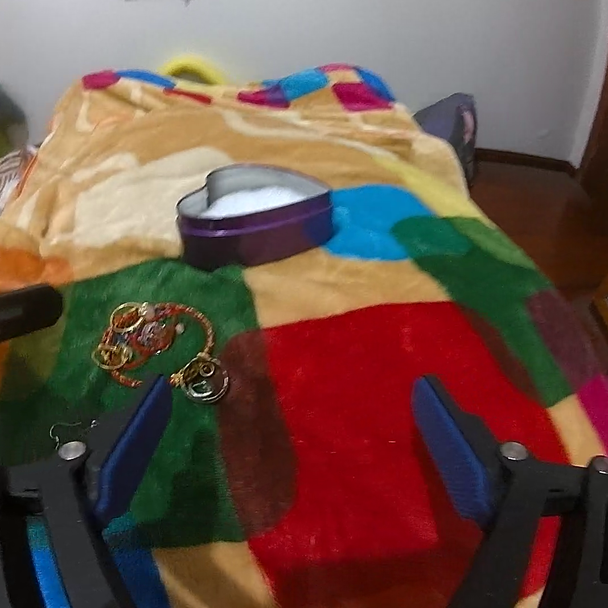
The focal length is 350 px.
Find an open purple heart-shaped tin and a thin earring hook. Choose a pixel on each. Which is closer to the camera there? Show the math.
Open purple heart-shaped tin: pixel (254, 228), depth ~ 20.0 cm
Thin earring hook: pixel (52, 428), depth ~ 12.8 cm
Compare the depths: 12.8 < 20.0
Closer: thin earring hook
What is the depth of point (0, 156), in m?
1.25
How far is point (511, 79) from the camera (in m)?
1.20
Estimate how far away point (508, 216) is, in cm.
122.4
